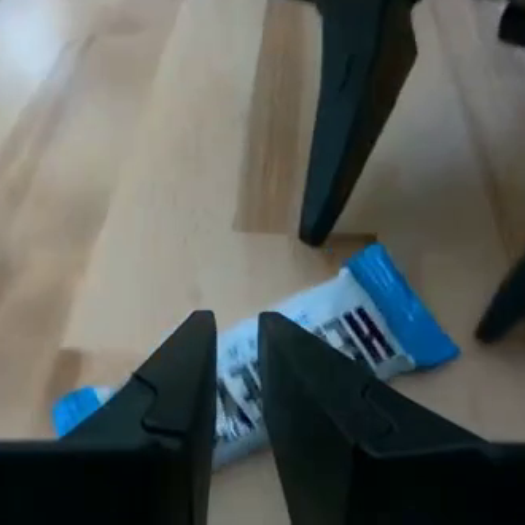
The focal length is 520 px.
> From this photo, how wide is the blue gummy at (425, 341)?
My estimate is 0.4 inches.
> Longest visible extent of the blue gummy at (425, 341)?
I make the blue gummy at (425, 341) about 1.3 inches.
